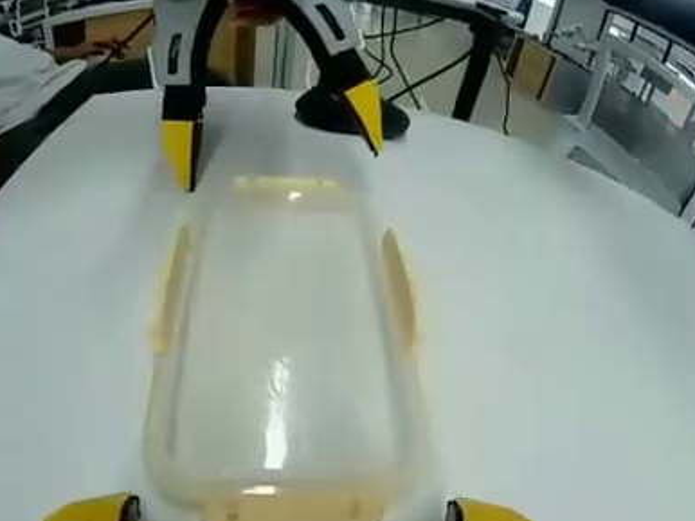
So how far away from us is point [11, 334] in this picture? Use centimetres. No need to be exact. Return JSON. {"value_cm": 13}
So how far away from us is point [568, 345] in this picture? Use centimetres. No need to be exact. Return JSON. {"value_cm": 21}
So how far away from us is point [609, 303] in this picture? Use centimetres. No need to be exact. Return JSON. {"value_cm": 25}
So how far away from us is point [542, 96] in this picture? Use centimetres. No need to be exact. Return JSON. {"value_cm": 403}
So how far away from us is point [294, 40] in this picture? Use centimetres. No need to be exact. Return JSON. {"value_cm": 156}
